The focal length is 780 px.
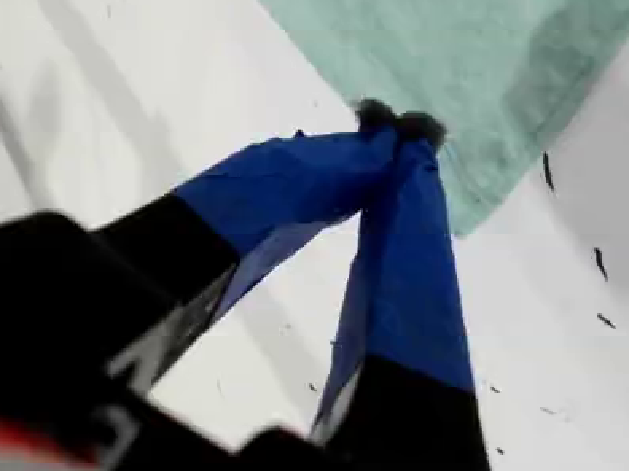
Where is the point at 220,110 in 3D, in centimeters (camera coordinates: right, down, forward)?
(-4.1, -5.5, 34.7)

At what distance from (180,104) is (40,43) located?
0.588 feet

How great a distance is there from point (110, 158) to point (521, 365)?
284mm

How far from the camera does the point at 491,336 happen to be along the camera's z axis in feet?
0.805

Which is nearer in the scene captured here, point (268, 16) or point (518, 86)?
point (518, 86)

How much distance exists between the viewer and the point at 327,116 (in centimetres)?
29.1

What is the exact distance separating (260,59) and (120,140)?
5.64 inches

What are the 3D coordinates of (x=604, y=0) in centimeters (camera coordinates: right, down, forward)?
(7.4, -6.0, 19.2)

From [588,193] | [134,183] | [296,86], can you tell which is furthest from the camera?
[134,183]

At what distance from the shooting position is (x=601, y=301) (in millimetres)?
211

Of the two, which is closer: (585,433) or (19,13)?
(585,433)

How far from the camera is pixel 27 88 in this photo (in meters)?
0.535

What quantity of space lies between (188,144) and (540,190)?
0.665 ft

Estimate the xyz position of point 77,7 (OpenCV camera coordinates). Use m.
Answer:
(-0.132, -0.129, 0.444)

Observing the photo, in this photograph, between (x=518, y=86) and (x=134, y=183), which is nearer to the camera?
(x=518, y=86)

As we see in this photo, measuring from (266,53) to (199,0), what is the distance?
5.1cm

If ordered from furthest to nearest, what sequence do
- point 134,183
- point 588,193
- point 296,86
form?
point 134,183
point 296,86
point 588,193

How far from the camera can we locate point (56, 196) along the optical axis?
0.524 metres

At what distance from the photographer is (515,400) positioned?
0.244m

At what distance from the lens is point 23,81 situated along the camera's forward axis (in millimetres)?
540

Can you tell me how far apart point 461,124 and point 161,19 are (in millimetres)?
188

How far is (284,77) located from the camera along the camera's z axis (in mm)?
306

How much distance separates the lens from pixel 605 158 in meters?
0.199
